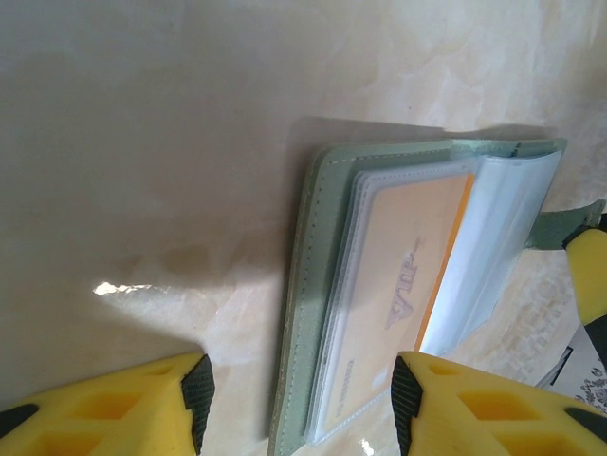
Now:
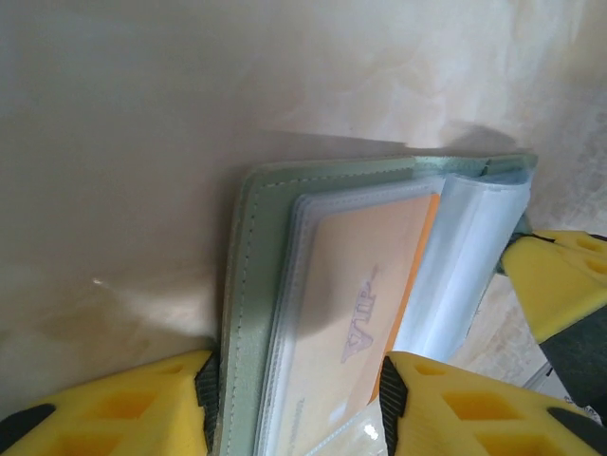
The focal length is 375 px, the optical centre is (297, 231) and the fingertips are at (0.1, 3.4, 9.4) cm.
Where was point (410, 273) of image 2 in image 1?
[447, 246]
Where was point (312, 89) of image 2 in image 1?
[383, 69]
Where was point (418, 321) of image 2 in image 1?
[451, 294]
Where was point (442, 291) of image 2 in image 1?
[473, 269]
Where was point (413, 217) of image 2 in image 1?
[450, 194]
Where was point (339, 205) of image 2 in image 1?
[389, 181]
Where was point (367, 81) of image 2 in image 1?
[426, 65]
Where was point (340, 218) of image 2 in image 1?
[390, 193]
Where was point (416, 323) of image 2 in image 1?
[449, 296]
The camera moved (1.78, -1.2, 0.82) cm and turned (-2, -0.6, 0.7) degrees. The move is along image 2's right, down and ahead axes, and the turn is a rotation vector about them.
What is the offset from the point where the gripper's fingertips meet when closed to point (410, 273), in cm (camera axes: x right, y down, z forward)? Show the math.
Match in image 1: (447, 246)
Lens distortion: small
Without the rotation = (447, 246) rotated by (2, 0.6, -0.7) degrees = (452, 231)
Parallax in x = 452 - 410 = 42 px
Pixels from centre = 452 - 297 = 155 px
Depth = (focal length * move right - pixels from centre * move ahead) / parallax = (375 * 1.78 - 155 * 0.82) / 42 = (667.5 - 127.1) / 42 = 540.4 / 42 = 12.9 cm
Right of the camera = (x - centre x) * depth / focal length = (410 - 297) * 12.9 / 375 = 3.9 cm
Down from the camera = (y - centre y) * depth / focal length = (273 - 231) * 12.9 / 375 = 1.4 cm
Offset = (right, down, depth) - fingertips = (3.9, 1.4, 12.9) - (0.1, 3.4, 9.4) = (3.8, -2.0, 3.5) cm
Between the fingers? no
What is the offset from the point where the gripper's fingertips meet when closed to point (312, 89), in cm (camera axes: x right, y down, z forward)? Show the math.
Match in image 1: (383, 69)
Lens distortion: small
Without the rotation = (383, 69) rotated by (2, 0.6, -0.7) degrees = (386, 52)
Parallax in x = 386 - 312 = 74 px
Pixels from centre = 386 - 297 = 89 px
Depth = (focal length * move right - pixels from centre * move ahead) / parallax = (375 * 1.78 - 89 * 0.82) / 74 = (667.5 - 72.98) / 74 = 594.52 / 74 = 8.0 cm
Right of the camera = (x - centre x) * depth / focal length = (312 - 297) * 8.0 / 375 = 0.3 cm
Down from the camera = (y - centre y) * depth / focal length = (89 - 231) * 8.0 / 375 = -3.0 cm
Offset = (right, down, depth) - fingertips = (0.3, -3.0, 8.0) - (0.1, 3.4, 9.4) = (0.2, -6.4, -1.4) cm
Between the fingers? no
